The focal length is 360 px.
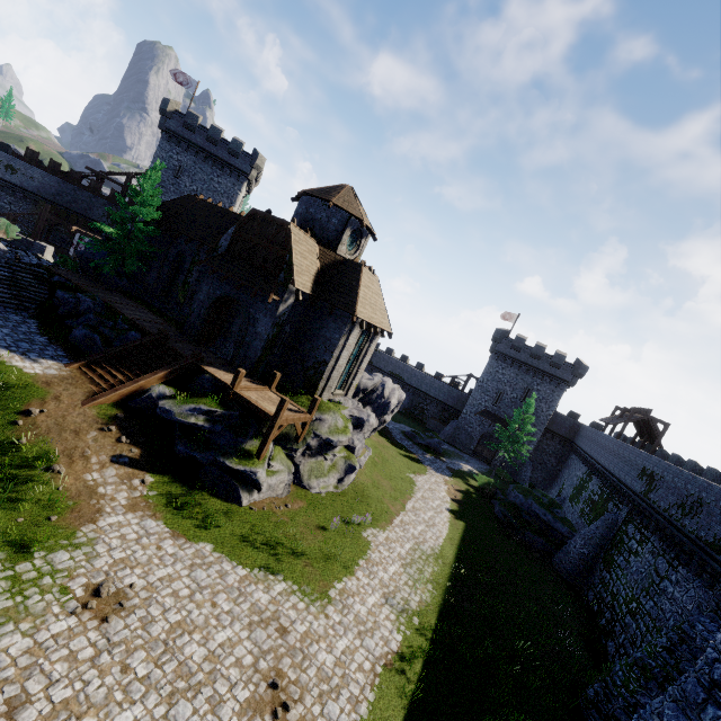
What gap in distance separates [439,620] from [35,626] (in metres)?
13.6

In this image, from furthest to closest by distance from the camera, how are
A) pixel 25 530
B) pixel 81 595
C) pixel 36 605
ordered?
pixel 25 530
pixel 81 595
pixel 36 605

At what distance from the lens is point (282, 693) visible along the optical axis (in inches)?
377

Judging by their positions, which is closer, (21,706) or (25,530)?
(21,706)

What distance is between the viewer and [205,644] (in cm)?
987

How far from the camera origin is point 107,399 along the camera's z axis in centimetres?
1575

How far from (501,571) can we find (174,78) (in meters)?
56.7

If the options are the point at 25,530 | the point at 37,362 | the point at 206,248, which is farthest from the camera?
the point at 206,248

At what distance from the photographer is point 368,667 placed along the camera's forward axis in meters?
11.5

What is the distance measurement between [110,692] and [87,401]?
1096cm

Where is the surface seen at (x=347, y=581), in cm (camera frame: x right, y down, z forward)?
(-53, 902, 1469)

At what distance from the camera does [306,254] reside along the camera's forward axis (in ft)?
71.9

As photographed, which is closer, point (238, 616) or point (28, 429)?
point (238, 616)

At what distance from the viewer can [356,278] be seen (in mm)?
22953

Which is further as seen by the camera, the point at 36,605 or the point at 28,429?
the point at 28,429

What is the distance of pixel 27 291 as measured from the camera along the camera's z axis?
835 inches

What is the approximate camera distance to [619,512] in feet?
82.2

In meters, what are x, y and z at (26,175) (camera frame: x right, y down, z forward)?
(-36.16, -20.06, 39.03)

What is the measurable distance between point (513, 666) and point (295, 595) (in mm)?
9550

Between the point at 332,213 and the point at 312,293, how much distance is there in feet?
19.6

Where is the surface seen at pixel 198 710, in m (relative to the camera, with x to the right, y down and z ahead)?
(-3.78, 8.17, 8.42)

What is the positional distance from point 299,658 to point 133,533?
676 cm

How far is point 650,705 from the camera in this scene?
848 centimetres
